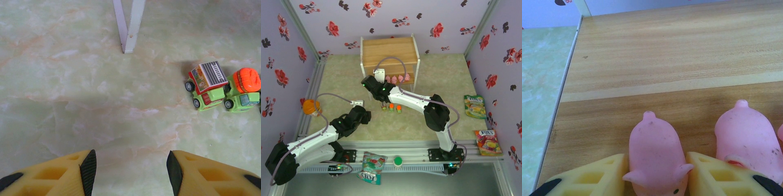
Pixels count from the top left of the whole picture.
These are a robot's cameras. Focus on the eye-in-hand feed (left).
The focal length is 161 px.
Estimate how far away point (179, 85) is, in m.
0.205
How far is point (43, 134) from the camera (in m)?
0.161
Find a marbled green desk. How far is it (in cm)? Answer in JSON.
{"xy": [61, 82], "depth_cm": 18.1}
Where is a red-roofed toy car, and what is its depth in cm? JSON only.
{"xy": [207, 82], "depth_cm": 16.9}
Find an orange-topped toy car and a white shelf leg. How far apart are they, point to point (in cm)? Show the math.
Orange-topped toy car: at (245, 88), depth ~ 18.2 cm
White shelf leg: at (134, 25), depth ~ 15.9 cm
Difference in the image plane ~ 14.2 cm
Depth difference = 18.2 - 15.9 = 2.3 cm
Distance = sqrt(difference in the image plane**2 + depth difference**2) = sqrt(14.2**2 + 2.3**2) = 14.4 cm
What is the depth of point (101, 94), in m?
0.184
